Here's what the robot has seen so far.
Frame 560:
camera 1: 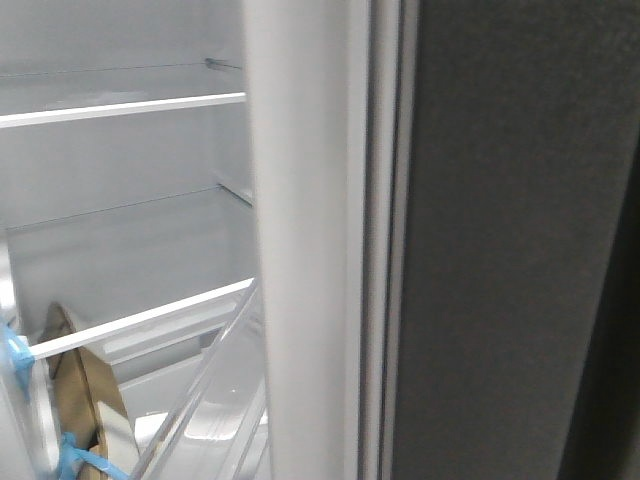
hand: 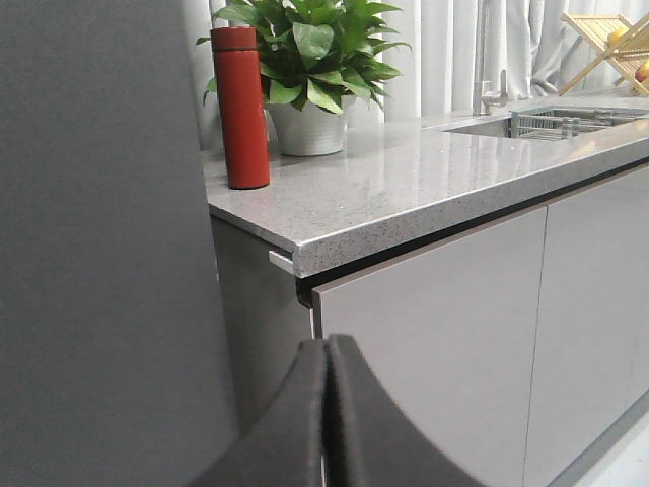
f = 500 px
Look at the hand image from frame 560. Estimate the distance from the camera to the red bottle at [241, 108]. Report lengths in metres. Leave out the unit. 0.775
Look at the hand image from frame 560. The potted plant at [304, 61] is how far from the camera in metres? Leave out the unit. 0.920
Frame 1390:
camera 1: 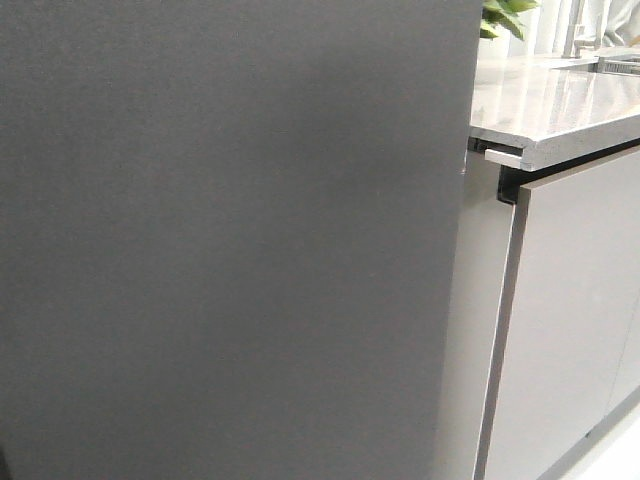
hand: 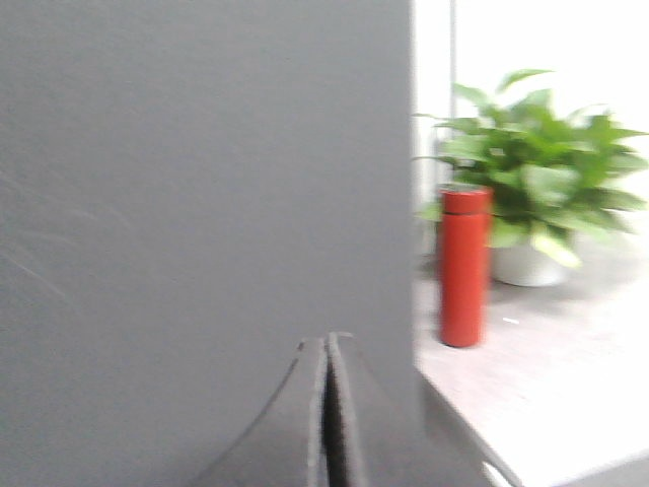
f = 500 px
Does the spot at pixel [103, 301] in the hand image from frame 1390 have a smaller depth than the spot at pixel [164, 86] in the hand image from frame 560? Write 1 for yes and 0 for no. 1
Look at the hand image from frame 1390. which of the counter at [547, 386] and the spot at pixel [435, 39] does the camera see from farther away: spot at pixel [435, 39]
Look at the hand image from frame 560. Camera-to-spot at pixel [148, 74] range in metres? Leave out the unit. 0.465
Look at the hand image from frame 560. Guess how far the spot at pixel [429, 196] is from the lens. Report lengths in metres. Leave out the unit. 0.737
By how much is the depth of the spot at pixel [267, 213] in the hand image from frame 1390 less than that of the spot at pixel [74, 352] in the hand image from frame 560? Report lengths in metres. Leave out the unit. 0.128
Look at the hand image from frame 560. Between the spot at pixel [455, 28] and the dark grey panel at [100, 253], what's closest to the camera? dark grey panel at [100, 253]
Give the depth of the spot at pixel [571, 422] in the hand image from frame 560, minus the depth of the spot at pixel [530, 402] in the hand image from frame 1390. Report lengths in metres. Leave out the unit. 0.553
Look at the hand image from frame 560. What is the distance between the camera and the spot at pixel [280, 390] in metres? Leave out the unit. 0.088
